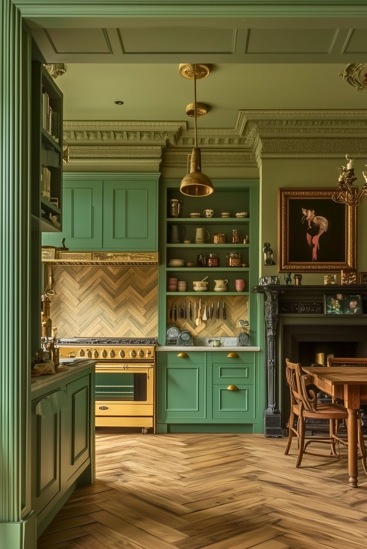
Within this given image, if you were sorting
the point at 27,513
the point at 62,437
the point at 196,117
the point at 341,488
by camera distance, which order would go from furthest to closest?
the point at 196,117, the point at 341,488, the point at 62,437, the point at 27,513

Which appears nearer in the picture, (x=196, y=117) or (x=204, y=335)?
(x=196, y=117)

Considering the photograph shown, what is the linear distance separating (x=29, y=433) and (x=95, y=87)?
10.9 ft

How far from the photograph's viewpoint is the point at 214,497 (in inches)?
131

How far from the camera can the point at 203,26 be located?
8.02ft

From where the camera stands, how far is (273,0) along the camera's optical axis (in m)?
2.36

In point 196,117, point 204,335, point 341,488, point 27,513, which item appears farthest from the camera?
point 204,335

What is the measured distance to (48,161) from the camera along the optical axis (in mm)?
3203

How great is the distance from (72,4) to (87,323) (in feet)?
13.6

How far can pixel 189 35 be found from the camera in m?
2.56

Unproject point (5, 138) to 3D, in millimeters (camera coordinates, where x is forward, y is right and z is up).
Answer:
(2387, -858, 655)

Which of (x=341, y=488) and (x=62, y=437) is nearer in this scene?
(x=62, y=437)

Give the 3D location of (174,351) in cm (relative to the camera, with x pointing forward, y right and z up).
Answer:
(540, -10, -87)

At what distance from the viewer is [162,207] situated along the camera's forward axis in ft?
19.0

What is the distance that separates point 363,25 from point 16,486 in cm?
280

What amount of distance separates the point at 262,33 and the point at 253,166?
3.34 metres

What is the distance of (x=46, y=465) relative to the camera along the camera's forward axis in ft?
8.74

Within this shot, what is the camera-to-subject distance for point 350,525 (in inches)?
112

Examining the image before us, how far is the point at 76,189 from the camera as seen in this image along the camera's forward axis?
18.7 feet

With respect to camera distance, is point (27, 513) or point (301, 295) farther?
point (301, 295)

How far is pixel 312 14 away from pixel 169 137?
10.9ft

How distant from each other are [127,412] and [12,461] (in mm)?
3080

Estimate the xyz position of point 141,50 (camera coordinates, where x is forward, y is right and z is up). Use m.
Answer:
(2.71, -0.23, 1.23)
